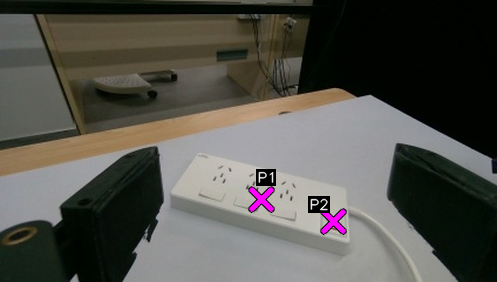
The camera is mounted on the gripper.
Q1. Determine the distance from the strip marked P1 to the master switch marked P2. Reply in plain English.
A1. As the crow flies, the strip marked P1 to the master switch marked P2 is 8.6 centimetres.

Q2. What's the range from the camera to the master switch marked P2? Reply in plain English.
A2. In this image, the depth of the master switch marked P2 is roughly 29.3 centimetres.

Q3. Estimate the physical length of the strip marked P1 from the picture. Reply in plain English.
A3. At its longest, the strip marked P1 measures roughly 21.1 centimetres.

